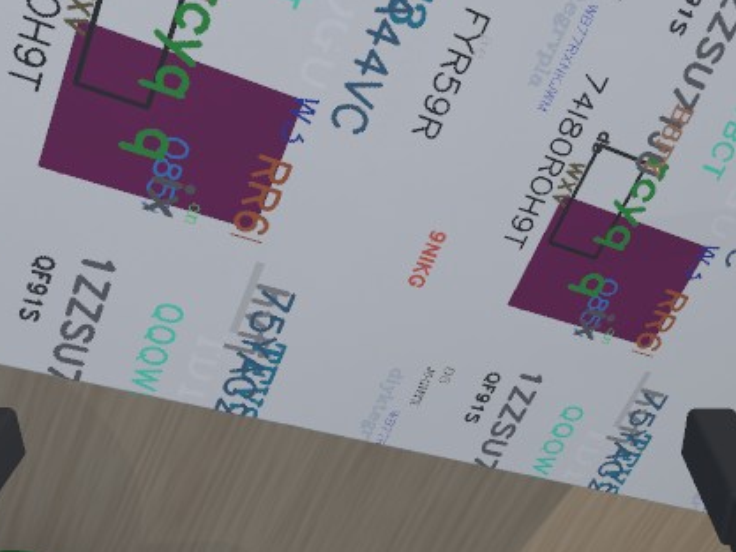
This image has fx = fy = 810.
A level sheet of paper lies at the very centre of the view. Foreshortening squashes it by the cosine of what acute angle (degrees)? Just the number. 29
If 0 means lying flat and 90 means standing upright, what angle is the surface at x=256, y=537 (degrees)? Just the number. 0
